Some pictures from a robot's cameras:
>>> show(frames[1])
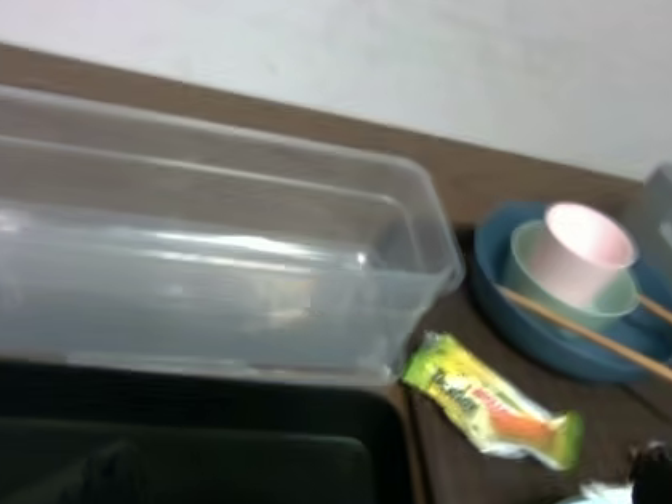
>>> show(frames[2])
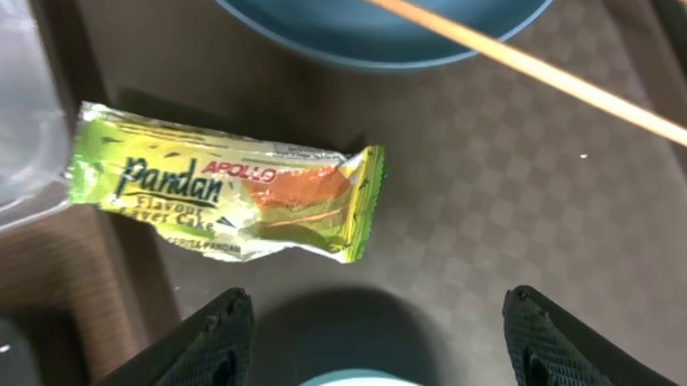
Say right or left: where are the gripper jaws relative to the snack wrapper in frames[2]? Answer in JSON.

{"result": "right"}

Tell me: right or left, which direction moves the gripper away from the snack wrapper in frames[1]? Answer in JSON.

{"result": "left"}

